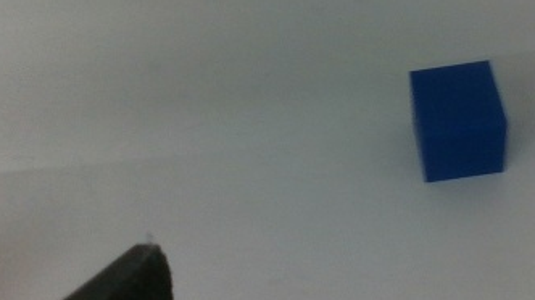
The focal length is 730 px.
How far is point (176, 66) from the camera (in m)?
0.545
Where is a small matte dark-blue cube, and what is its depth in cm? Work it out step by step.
Position in the image: (460, 121)
Edges: (452, 67), (467, 174)
Size in the image = sqrt((467 - 452)**2 + (174 - 67)**2) = 108 px
Real size ~ 6.7 cm
Distance from the camera = focal length * real size / size in the image = 730 * 6.7 / 108 = 45.3 cm
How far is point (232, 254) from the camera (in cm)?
43.9
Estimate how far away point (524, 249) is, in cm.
42.4
